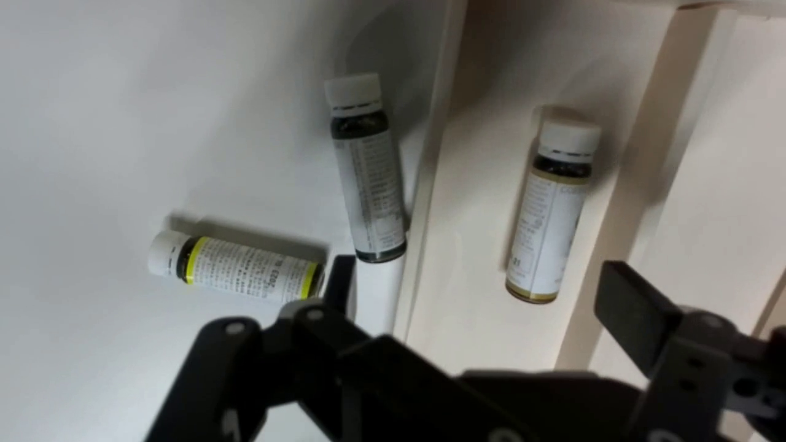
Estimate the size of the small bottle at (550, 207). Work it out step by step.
Physical size ≈ 7.9 cm
Opposite edges: (526, 301), (574, 120)
Apparent size = √((574 − 526)² + (301 − 120)²) = 187 px
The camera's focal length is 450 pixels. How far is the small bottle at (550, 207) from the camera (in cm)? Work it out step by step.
Distance = focal length × physical size ÷ apparent size = 450 × 7.9 ÷ 187 = 19.0 cm
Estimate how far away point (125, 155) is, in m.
0.21
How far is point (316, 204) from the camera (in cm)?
21.1
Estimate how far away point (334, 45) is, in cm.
18.4
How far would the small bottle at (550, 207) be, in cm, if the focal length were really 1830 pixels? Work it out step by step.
Distance = focal length × physical size ÷ apparent size = 1830 × 7.9 ÷ 187 = 77.3 cm
